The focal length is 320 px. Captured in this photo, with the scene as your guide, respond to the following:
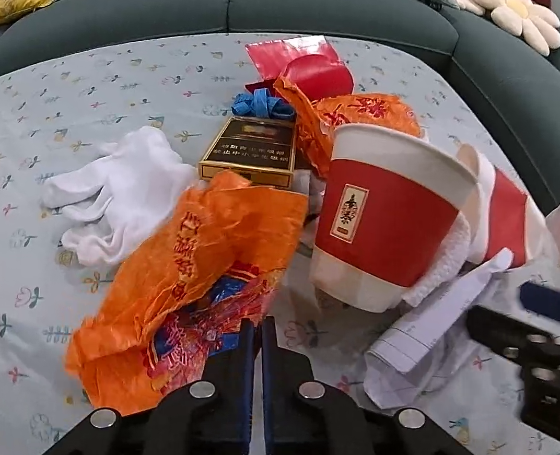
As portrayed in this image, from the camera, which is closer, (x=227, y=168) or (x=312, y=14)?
(x=227, y=168)

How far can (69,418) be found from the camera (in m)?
0.121

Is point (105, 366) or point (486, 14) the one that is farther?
point (486, 14)

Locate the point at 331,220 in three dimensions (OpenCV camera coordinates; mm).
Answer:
(26, -4, 160)

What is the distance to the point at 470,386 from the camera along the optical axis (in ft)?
0.518

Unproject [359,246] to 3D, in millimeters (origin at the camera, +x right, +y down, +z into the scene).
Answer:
(38, 9, 150)

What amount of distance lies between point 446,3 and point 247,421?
48.17 inches

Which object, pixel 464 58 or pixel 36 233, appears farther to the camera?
pixel 464 58

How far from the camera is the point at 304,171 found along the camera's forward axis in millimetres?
206

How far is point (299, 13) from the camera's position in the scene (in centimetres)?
67.9

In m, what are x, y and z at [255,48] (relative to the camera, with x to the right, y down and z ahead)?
(-0.019, -0.162, 0.258)

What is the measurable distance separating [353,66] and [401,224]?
28.2 centimetres

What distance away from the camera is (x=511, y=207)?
7.43 inches

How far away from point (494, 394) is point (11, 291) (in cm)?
32.6

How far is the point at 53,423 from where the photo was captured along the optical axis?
0.117 metres

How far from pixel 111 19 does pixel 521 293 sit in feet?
2.932

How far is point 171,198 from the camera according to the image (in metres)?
0.183

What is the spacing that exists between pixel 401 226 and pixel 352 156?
4.2cm

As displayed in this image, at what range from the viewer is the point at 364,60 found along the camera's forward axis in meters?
0.364

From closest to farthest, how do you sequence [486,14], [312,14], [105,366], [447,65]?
[105,366] → [312,14] → [447,65] → [486,14]

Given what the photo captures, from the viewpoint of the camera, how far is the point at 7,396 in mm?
116

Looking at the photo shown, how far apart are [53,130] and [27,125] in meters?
0.046

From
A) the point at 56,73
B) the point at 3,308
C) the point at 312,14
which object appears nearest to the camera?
the point at 3,308
